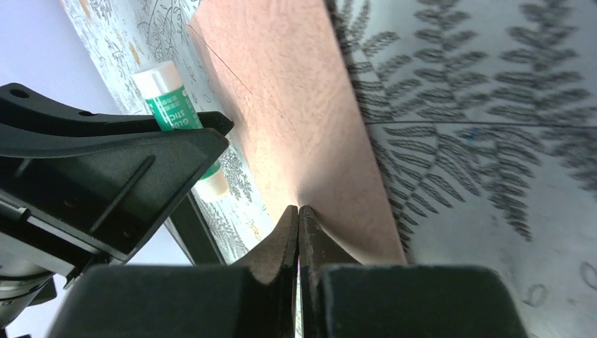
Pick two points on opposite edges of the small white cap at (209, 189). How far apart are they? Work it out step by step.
Physical size ≈ 1.7 cm
Edge pixels: (199, 196), (226, 179)
Size in pixels = √((226 − 199)² + (196 − 179)²) = 32 px
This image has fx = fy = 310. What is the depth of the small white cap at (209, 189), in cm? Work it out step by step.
Distance from the camera = focal length × physical size / size in pixels = 310 × 1.7 / 32 = 16.5 cm
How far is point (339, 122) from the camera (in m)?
0.099
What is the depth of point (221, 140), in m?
0.150
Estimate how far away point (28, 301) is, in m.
0.191
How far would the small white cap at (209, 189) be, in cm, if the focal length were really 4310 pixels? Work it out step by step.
Distance from the camera = focal length × physical size / size in pixels = 4310 × 1.7 / 32 = 229.0 cm
